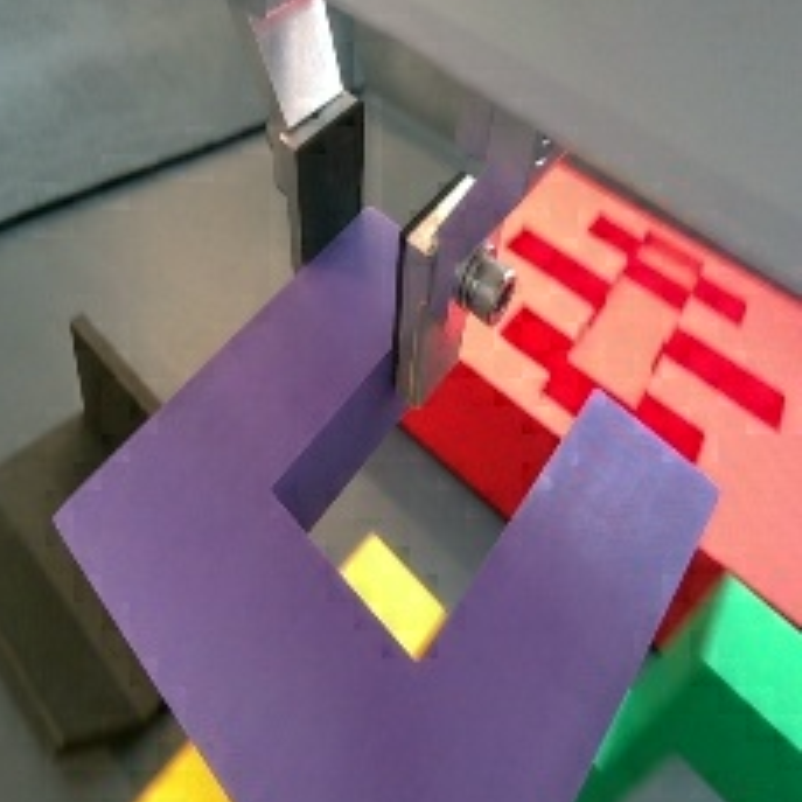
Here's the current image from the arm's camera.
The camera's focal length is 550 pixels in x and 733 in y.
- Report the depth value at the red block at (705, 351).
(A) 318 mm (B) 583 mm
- A
